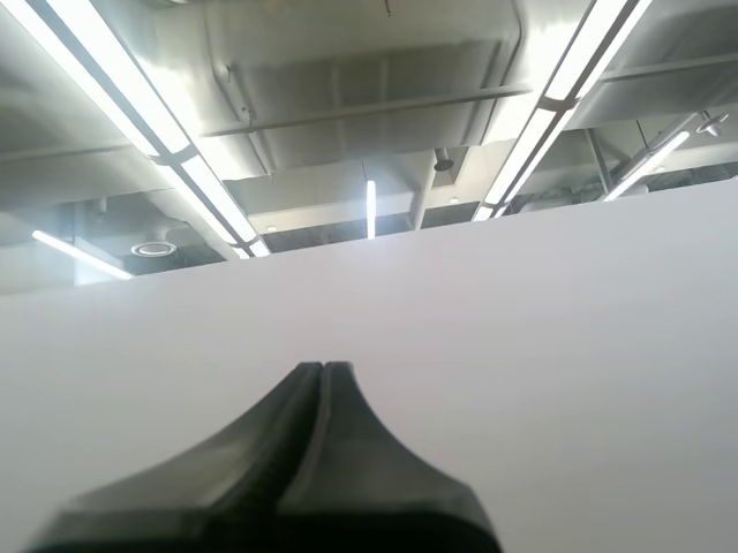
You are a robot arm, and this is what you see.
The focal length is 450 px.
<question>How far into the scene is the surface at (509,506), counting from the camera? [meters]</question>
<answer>around 0.47 m</answer>
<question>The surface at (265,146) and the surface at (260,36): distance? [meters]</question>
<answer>around 0.75 m</answer>
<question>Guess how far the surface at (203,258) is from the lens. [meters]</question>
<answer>around 4.18 m</answer>
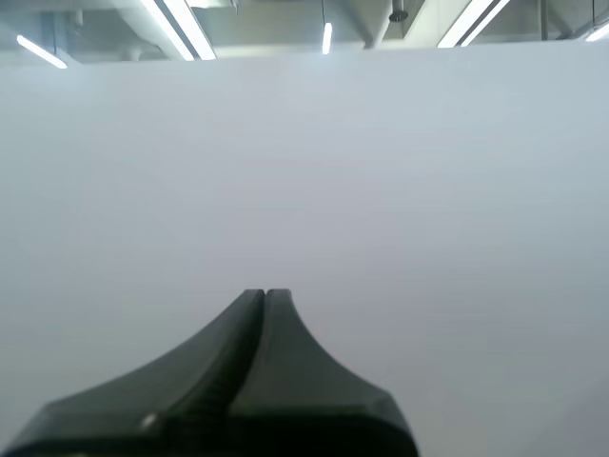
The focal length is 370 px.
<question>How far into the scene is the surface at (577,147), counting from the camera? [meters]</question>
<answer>around 0.46 m</answer>
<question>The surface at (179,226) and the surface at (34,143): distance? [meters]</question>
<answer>around 0.21 m</answer>
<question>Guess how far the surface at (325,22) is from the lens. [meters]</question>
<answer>around 3.21 m</answer>
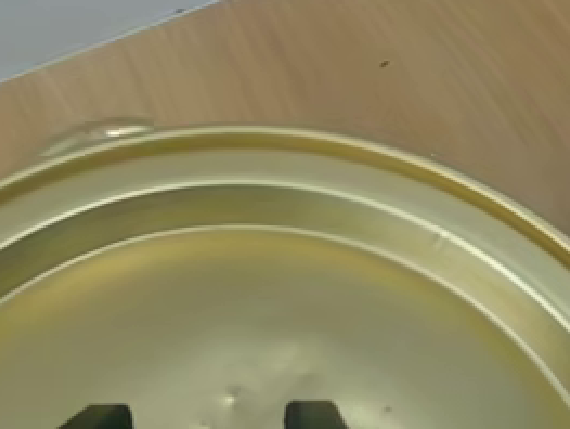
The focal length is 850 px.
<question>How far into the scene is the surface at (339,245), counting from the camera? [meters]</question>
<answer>around 0.18 m</answer>
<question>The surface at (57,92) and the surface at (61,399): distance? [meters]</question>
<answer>around 0.17 m</answer>
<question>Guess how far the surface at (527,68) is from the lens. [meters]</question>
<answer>around 0.31 m</answer>
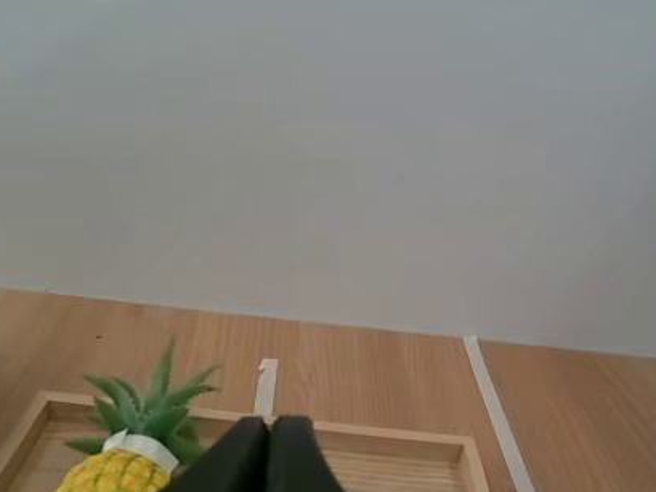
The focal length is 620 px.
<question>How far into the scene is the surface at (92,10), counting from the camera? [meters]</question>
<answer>around 0.42 m</answer>
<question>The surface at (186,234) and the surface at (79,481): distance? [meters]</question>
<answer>around 0.25 m</answer>
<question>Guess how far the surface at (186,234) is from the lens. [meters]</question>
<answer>around 0.49 m</answer>
